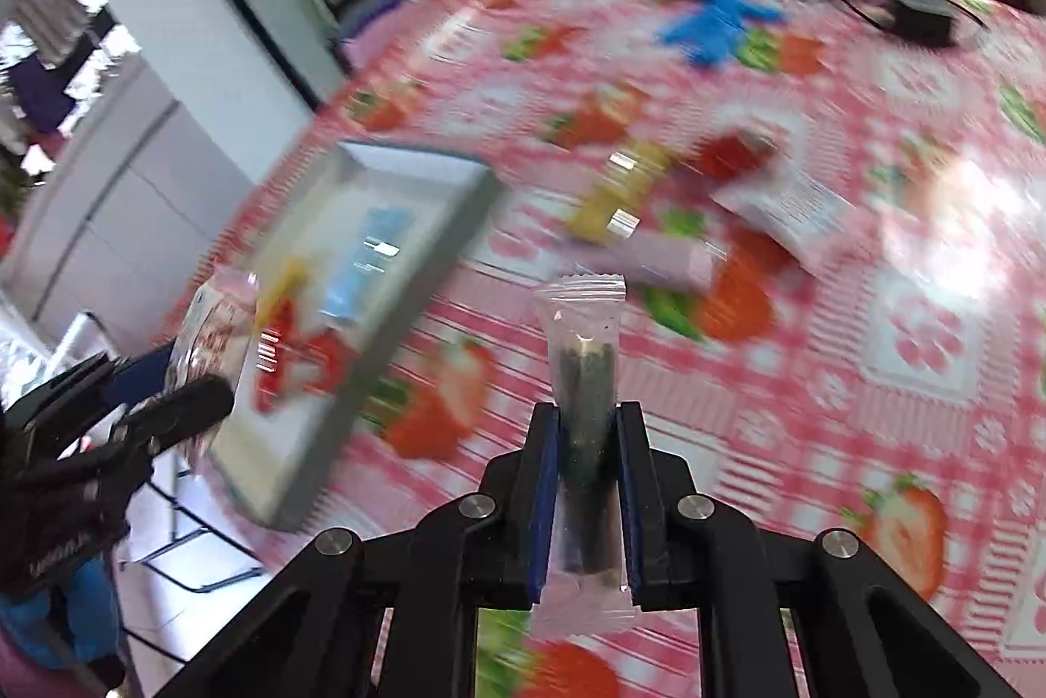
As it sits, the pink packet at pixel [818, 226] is 0.02 meters tall.
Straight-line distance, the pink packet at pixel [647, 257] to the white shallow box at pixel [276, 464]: 0.29 meters.
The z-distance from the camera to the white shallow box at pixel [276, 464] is 0.26 meters.
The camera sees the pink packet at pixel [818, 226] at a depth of 0.23 meters.
